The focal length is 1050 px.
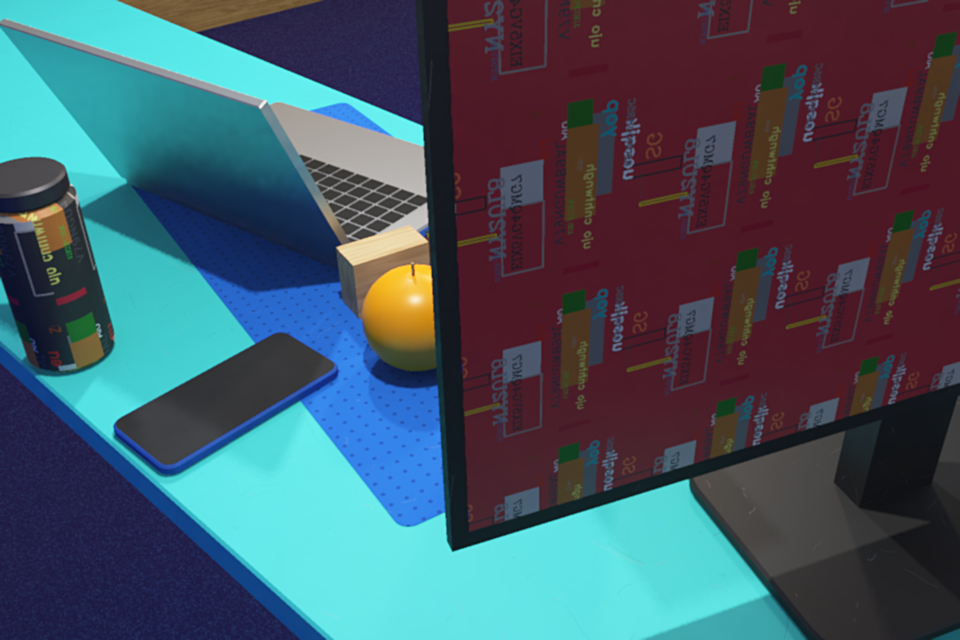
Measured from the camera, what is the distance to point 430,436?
72.2 centimetres

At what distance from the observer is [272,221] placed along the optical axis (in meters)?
0.899

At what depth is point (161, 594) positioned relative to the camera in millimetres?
1685

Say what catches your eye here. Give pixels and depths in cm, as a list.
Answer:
- phone [224,402]: 74.5 cm

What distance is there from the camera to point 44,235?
0.724 metres

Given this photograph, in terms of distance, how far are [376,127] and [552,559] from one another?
64.0cm

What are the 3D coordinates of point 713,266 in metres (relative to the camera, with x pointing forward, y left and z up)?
(0.476, -0.106, 0.024)

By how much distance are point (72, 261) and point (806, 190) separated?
51.5cm

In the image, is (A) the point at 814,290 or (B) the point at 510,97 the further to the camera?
(A) the point at 814,290

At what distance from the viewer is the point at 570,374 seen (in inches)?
18.86

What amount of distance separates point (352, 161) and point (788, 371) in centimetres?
61.3

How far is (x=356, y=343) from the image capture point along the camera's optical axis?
81.4 cm

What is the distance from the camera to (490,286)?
0.435 metres

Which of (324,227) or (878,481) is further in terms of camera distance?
(324,227)

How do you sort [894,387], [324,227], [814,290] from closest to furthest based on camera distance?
[814,290], [894,387], [324,227]

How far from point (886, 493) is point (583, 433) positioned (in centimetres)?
25.2

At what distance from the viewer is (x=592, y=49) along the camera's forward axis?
39.4 centimetres

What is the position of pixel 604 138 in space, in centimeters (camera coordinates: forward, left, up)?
(41.7, -4.9, 7.2)
